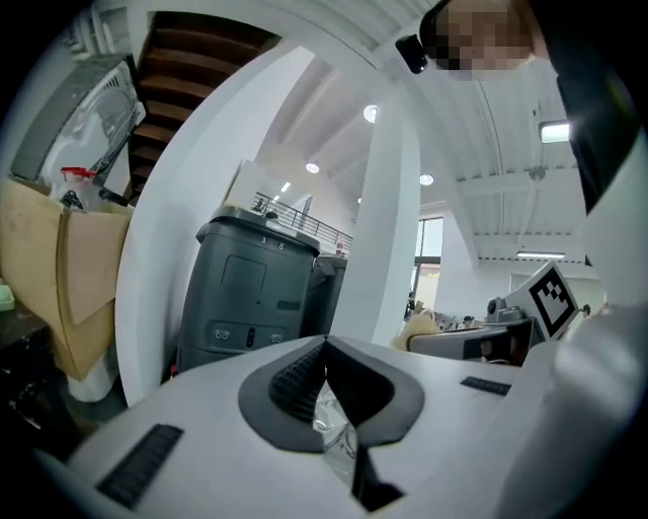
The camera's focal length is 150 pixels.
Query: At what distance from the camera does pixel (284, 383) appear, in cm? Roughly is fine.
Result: Its depth is about 6 centimetres.
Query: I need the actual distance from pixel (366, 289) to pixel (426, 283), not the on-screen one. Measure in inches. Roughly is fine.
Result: Close to 220 inches.
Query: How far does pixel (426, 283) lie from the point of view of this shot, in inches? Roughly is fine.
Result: It's about 192 inches away.
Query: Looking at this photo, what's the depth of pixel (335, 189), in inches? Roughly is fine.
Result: Looks like 218 inches.
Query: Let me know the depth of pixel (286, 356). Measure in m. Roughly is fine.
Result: 0.08 metres from the camera.
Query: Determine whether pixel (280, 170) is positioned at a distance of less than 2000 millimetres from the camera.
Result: no
